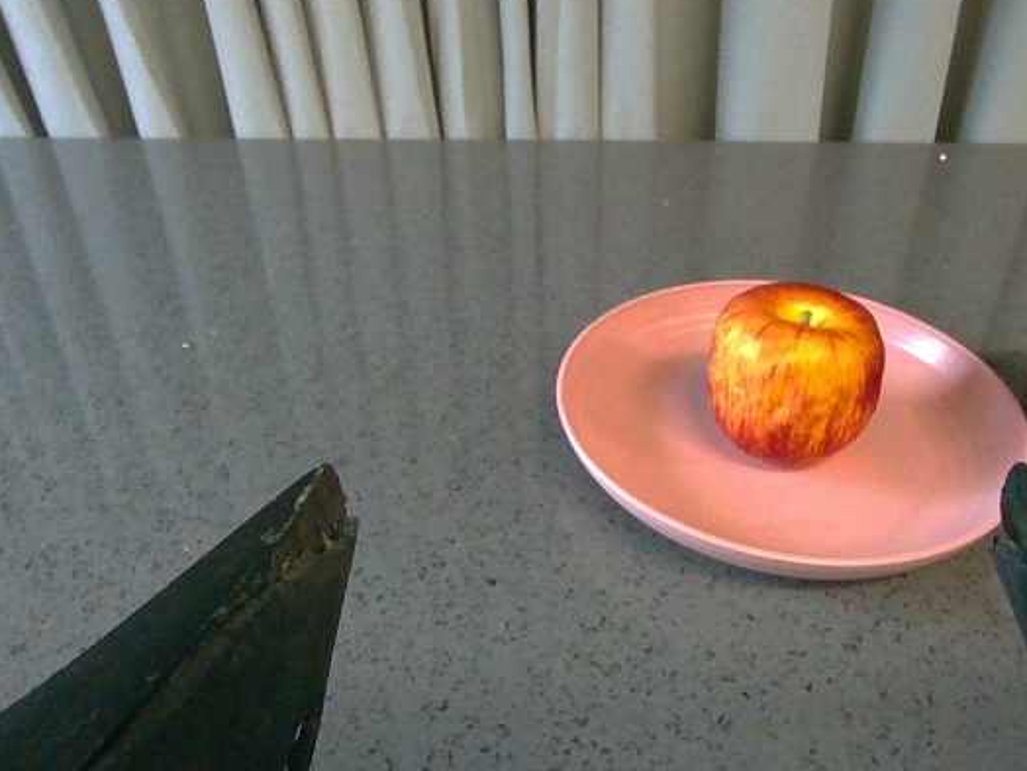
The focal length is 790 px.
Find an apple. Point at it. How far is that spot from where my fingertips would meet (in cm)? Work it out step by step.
Where the fingertips would meet: at (657, 476), depth ≈ 10.2 cm
Apple: at (796, 359), depth ≈ 28.9 cm
Forward = object depth − fingertip depth = 28.9 − 10.2 = 18.7 cm
Right of the fingertips ≈ 6.8 cm
Down from the fingertips ≈ -0.3 cm
Distance = √(forward² + right² + down²) = √(18.7² + 6.8² + (-0.3)²) = 19.9 cm
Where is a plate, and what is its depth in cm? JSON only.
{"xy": [906, 497], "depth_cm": 30.8}
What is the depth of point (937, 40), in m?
0.676
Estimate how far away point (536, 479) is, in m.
0.323
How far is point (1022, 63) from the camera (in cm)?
68.3
